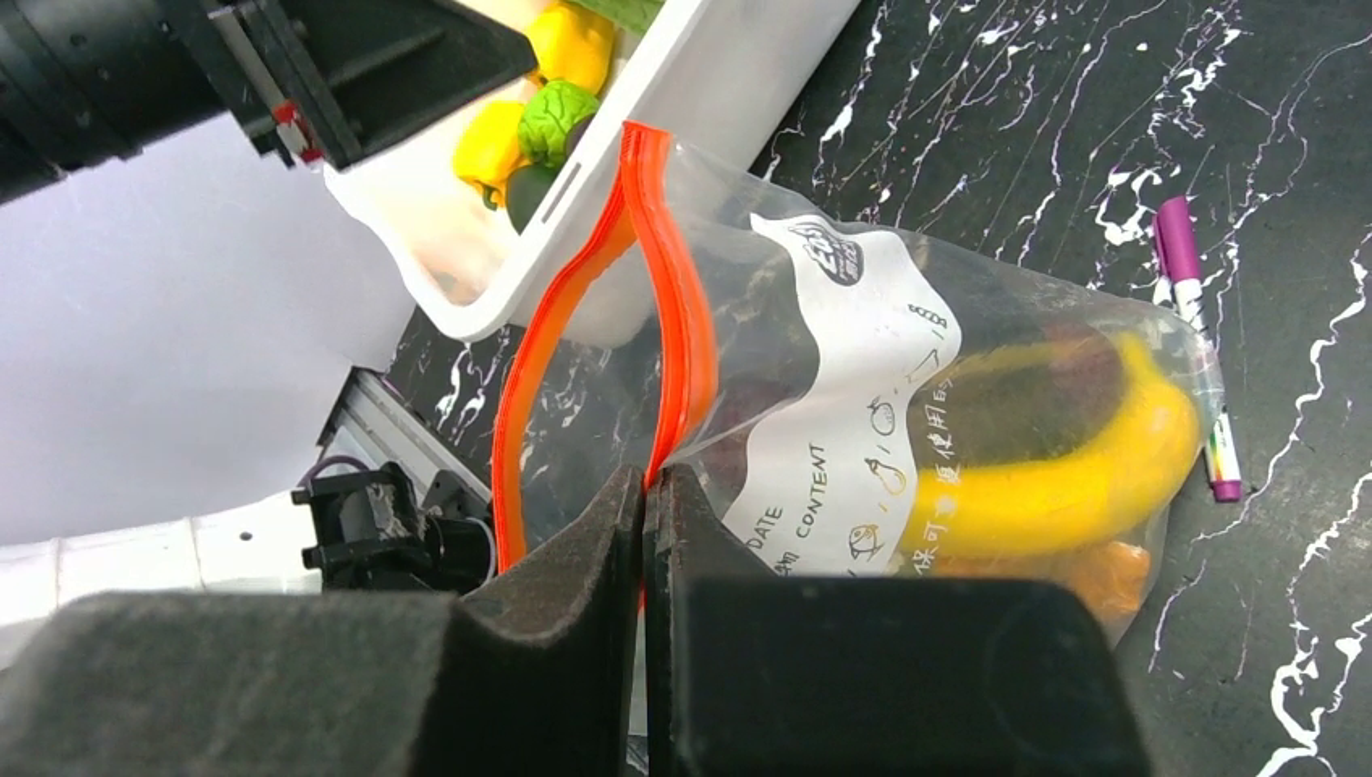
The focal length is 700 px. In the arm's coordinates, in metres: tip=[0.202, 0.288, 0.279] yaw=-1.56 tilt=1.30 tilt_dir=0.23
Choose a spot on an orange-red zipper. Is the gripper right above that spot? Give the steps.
Orange-red zipper: pixel (677, 324)
Going straight down, the gripper lands at: (981, 570)
Error right in the picture ≈ 0.016 m, ignoring height (the point only appears left of the landing spot because of the viewpoint)
Error up in the picture ≈ 0.027 m
Picture right, in the arm's axes = (cos(yaw), sin(yaw)) = (cos(-1.56), sin(-1.56)) = (0.011, -1.000)
Picture up, in the arm's axes = (-sin(yaw), cos(yaw)) = (1.000, 0.011)
Move = error right × picture right + error up × picture up = 0.016 × (0.011, -1.000) + 0.027 × (1.000, 0.011) = (0.027, -0.016) m
New position = tip + move = (0.202, 0.288) + (0.027, -0.016) = (0.229, 0.272) m
Length of the move = √(0.027² + (-0.016)²) = 0.031 m
Lined up (within 0.02 m)? 0.031 ≥ 0.02, so no
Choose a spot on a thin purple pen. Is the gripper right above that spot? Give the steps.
Thin purple pen: pixel (1189, 292)
Going straight down, the gripper lands at: (981, 570)
Error right in the picture ≈ 0.111 m
Error up in the picture ≈ 0.114 m
Picture right, in the arm's axes = (cos(yaw), sin(yaw)) = (cos(-1.56), sin(-1.56)) = (0.011, -1.000)
Picture up, in the arm's axes = (-sin(yaw), cos(yaw)) = (1.000, 0.011)
Move = error right × picture right + error up × picture up = 0.111 × (0.011, -1.000) + 0.114 × (1.000, 0.011) = (0.115, -0.110) m
New position = tip + move = (0.202, 0.288) + (0.115, -0.110) = (0.317, 0.178) m
Length of the move = √(0.115² + (-0.110)²) = 0.159 m
Lined up (within 0.02 m)? 0.159 ≥ 0.02, so no
